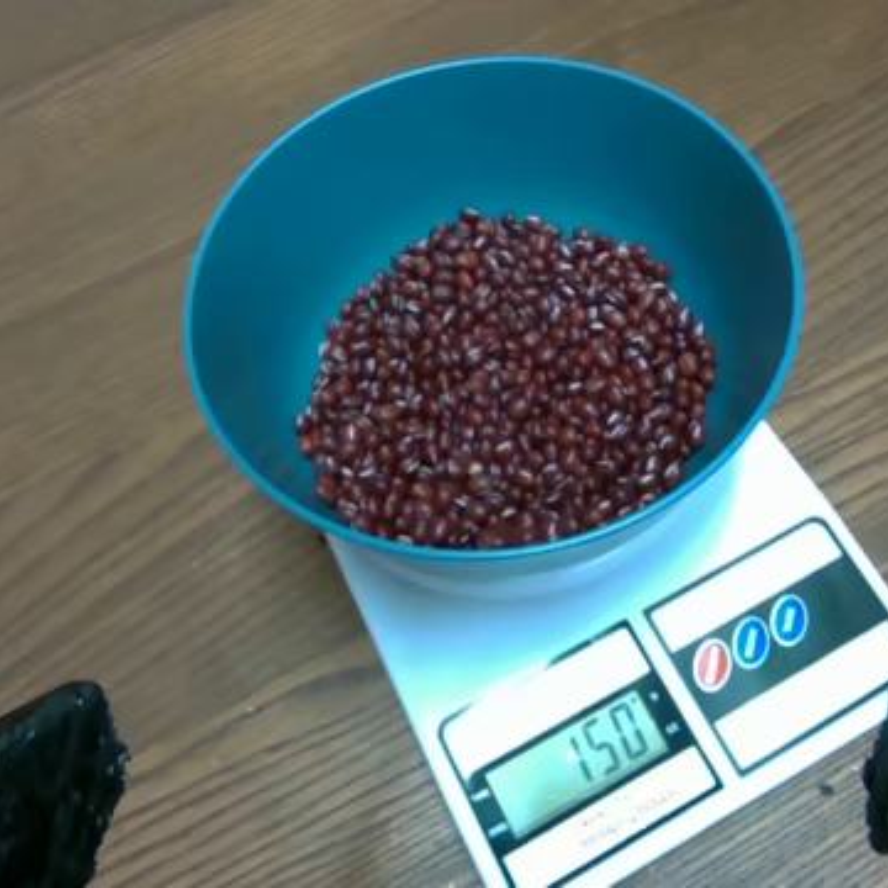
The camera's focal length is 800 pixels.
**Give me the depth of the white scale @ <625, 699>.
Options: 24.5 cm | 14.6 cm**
24.5 cm

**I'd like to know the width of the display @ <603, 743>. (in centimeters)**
2.1 cm

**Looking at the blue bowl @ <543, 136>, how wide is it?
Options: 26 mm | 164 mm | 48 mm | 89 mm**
164 mm

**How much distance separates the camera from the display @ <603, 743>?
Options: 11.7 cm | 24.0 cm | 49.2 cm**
24.0 cm

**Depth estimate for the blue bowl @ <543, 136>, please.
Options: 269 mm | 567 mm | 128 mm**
269 mm

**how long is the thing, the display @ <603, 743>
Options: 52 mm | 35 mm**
52 mm

